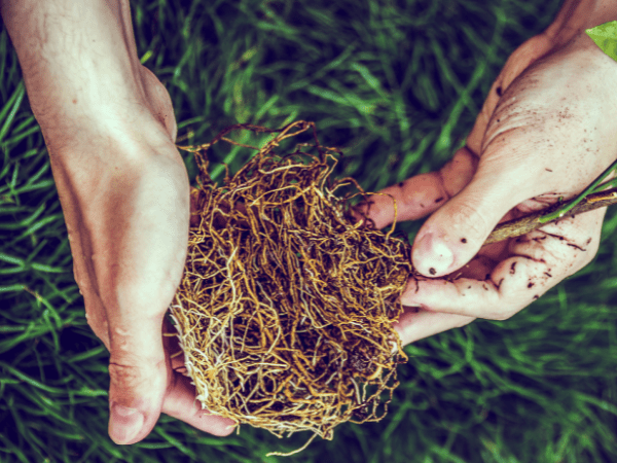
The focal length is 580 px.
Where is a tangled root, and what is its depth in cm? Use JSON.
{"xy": [288, 294], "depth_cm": 23.4}
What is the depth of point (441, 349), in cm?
31.2
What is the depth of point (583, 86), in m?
0.229
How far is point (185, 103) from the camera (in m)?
0.304
